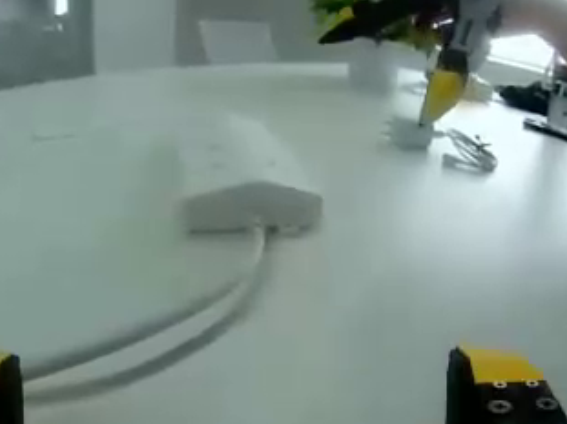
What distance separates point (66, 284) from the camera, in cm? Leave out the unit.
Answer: 16.1
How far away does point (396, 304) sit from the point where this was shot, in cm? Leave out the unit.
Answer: 18.0
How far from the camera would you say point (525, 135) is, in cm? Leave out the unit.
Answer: 61.2
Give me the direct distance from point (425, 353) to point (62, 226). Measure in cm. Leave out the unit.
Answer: 20.9
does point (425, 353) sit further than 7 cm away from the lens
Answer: Yes
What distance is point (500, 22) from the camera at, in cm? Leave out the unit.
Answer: 28.2
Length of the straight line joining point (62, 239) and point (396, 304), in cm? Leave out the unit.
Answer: 18.3
